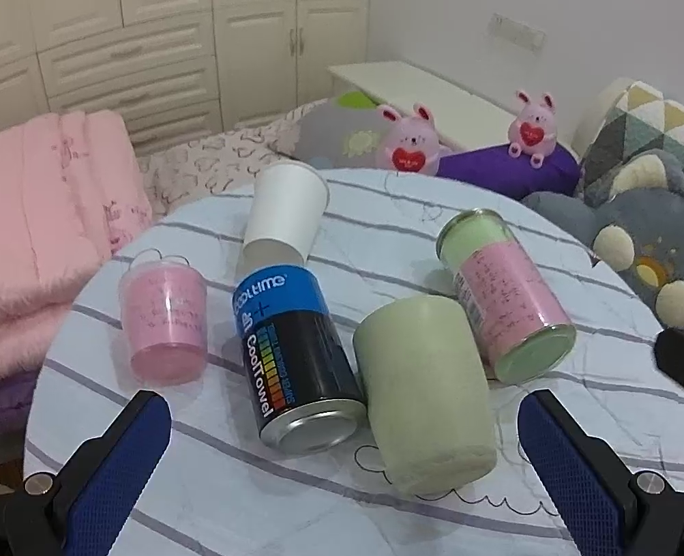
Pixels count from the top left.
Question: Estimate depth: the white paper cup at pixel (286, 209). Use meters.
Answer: 0.342

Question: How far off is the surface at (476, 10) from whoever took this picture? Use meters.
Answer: 1.278

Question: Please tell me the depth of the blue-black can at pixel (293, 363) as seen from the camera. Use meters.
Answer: 0.230

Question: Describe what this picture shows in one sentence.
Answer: A two-fingered gripper reaches over a round table with a striped white cover holding several cups, cans and a pale green cylindrical object, in a bedroom with plush toys, pink bedding and white cabinets.

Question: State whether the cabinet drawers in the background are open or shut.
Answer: Shut

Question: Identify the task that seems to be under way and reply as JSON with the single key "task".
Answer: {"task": "picking up or arranging items on a round table with a gripper"}

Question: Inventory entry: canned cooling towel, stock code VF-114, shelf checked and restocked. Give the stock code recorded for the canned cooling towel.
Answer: VF-114

